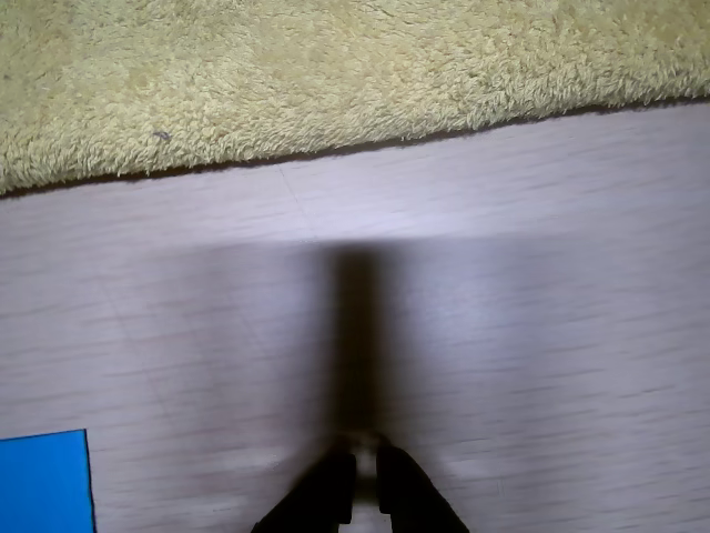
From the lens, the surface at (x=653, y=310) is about 197 mm away.
